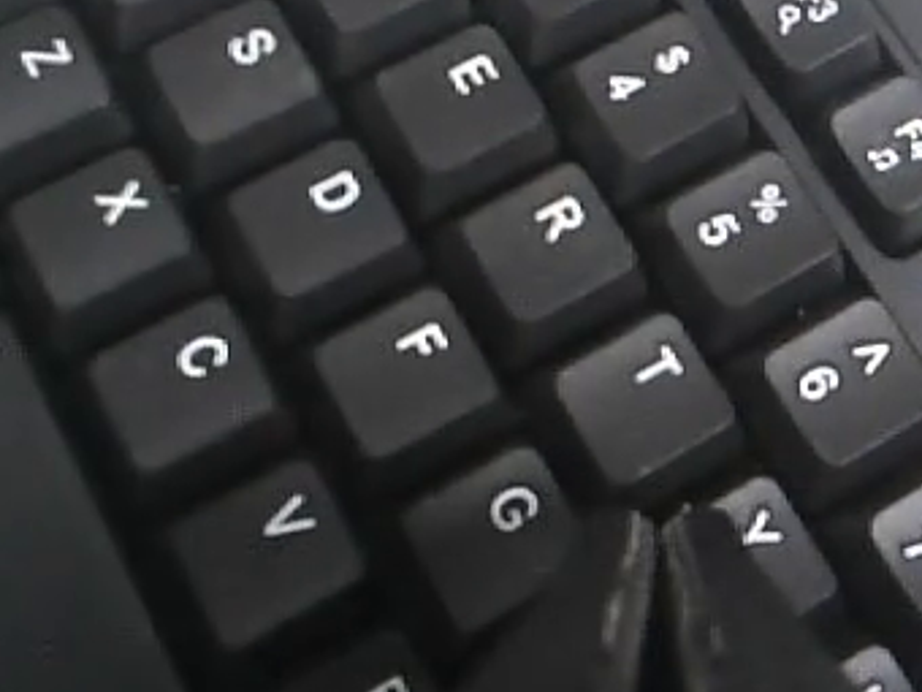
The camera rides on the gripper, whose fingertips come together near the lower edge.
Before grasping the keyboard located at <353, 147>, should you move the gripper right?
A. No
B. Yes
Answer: A
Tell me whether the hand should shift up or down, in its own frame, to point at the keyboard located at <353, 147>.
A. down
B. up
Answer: B
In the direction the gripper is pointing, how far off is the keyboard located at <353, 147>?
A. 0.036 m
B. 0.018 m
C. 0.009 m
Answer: A
